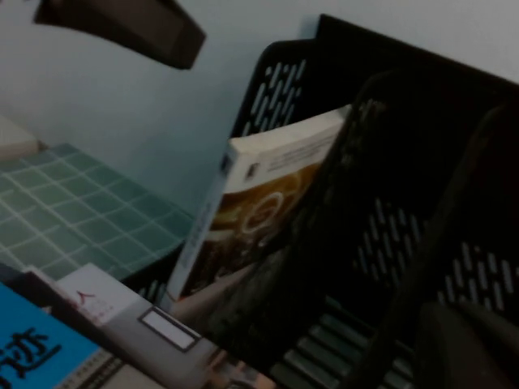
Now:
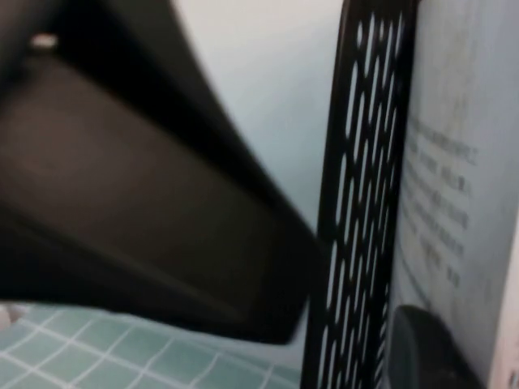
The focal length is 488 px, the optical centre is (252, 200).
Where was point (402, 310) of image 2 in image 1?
on the gripper
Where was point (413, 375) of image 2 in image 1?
on the gripper
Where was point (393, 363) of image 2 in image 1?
on the gripper
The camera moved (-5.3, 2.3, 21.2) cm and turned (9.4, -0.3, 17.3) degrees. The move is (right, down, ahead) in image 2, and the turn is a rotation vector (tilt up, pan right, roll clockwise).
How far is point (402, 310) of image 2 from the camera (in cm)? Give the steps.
Match in image 1: it moves with the camera, so can't triangulate
Depth by eye ≈ 10.7 cm
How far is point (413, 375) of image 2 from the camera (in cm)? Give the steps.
Match in image 1: it moves with the camera, so can't triangulate
Depth by eye ≈ 8.1 cm
